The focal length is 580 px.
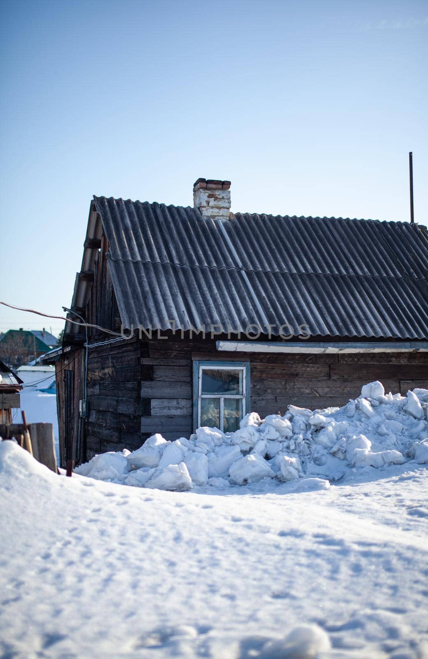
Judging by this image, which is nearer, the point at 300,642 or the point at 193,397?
the point at 300,642

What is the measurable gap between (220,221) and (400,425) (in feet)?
21.6

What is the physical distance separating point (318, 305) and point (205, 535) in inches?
284

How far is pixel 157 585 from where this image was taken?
3268 mm

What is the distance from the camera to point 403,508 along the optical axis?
15.7ft

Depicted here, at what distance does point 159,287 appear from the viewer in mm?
9891

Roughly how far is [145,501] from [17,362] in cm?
6458

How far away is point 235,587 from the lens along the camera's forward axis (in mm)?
3244

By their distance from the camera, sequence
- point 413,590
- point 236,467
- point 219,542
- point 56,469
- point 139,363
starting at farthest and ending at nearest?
point 139,363
point 236,467
point 56,469
point 219,542
point 413,590

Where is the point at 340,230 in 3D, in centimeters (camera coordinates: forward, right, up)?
(1338, 292, 229)

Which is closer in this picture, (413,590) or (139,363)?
(413,590)

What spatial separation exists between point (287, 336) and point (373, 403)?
7.78ft

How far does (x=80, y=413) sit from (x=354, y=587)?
9.71m

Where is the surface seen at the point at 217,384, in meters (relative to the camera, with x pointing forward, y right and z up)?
(9.72, 0.05, -0.93)

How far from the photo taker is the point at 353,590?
317cm

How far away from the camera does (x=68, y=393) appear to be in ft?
46.6

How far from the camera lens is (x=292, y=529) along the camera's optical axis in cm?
402

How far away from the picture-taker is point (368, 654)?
2590 millimetres

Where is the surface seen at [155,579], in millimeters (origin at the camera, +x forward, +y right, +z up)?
(3330, -335, -1437)

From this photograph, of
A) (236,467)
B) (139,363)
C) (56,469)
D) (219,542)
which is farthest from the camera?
(139,363)

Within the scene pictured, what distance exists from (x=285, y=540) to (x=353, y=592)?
73cm

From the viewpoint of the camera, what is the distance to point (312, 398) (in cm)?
1022

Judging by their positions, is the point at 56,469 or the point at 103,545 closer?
the point at 103,545
